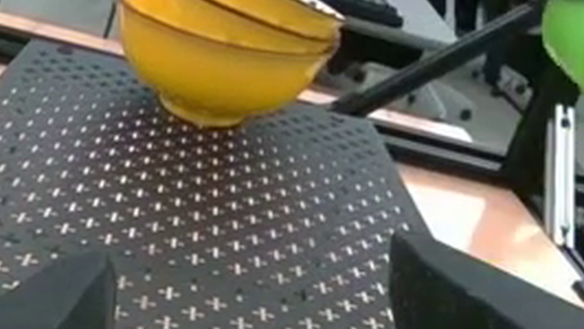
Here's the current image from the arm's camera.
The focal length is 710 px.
measured depth of point (x=5, y=91) (cm): 34.1
point (x=279, y=150) camera distance (cm): 37.8
point (x=328, y=180) z distance from camera (cm): 36.2
